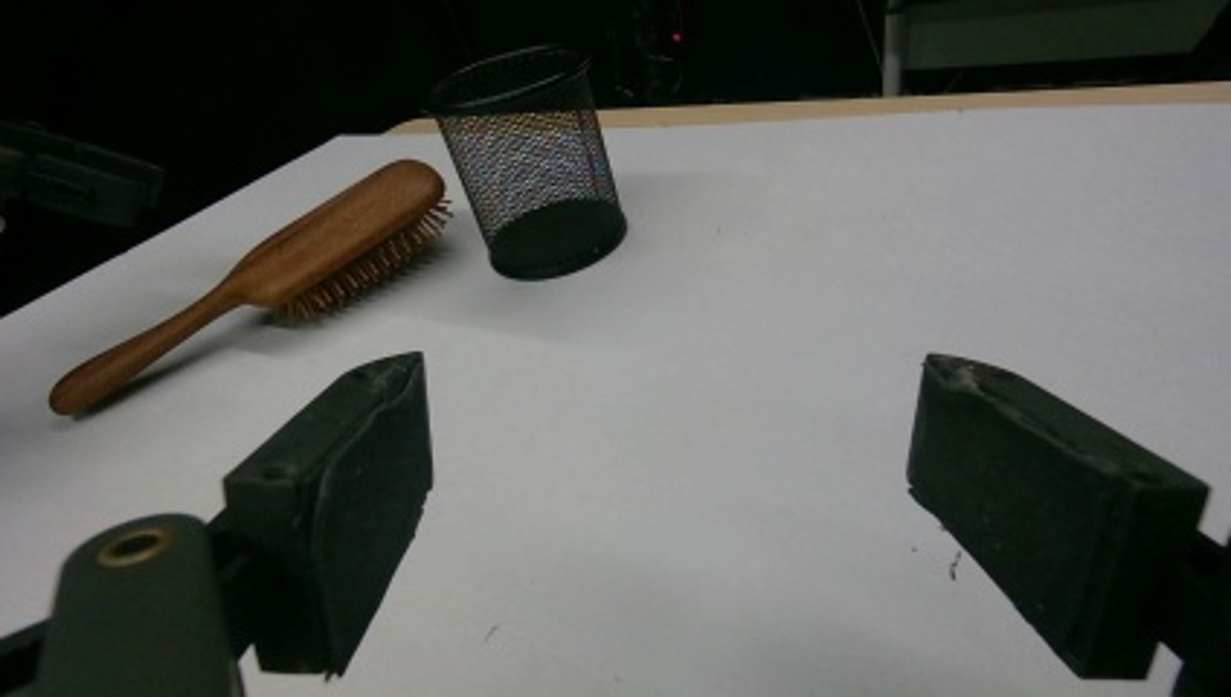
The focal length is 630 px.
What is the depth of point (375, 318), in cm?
35.3
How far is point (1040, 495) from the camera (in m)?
0.07
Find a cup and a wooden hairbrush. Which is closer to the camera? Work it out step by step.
Cup: at (509, 108), depth ≈ 28.6 cm
Wooden hairbrush: at (370, 230), depth ≈ 35.2 cm
Comparison: 28.6 < 35.2
Answer: cup
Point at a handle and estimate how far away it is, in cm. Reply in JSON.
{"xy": [100, 376], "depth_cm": 33.2}
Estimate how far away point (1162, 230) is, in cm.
26.3
